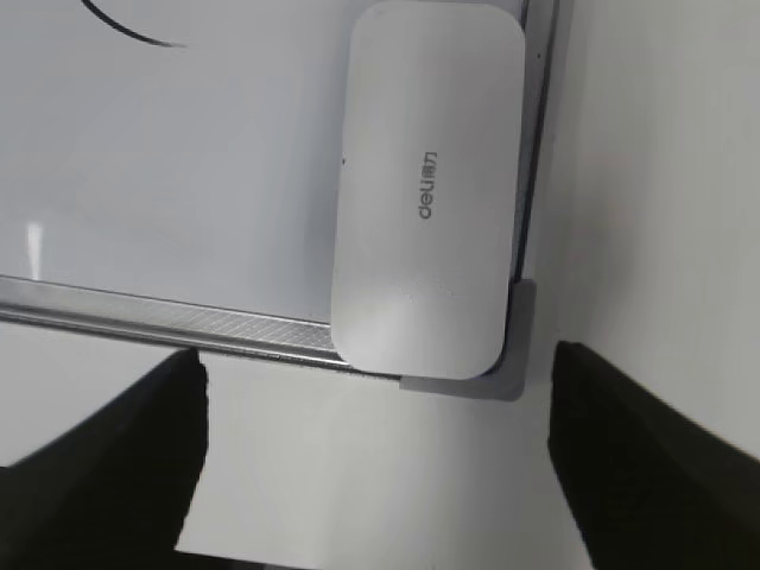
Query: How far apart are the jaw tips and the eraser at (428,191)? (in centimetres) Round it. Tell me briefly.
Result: Measured from the fingertips, the eraser at (428,191) is 12 centimetres away.
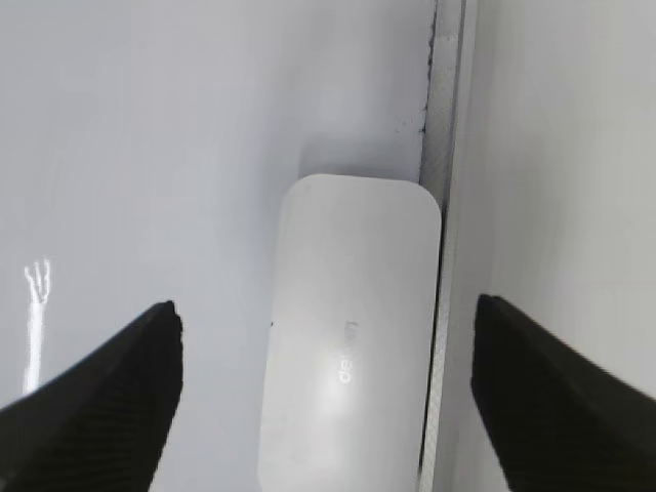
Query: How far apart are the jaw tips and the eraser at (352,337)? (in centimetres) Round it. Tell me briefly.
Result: Measured from the fingertips, the eraser at (352,337) is 9 centimetres away.
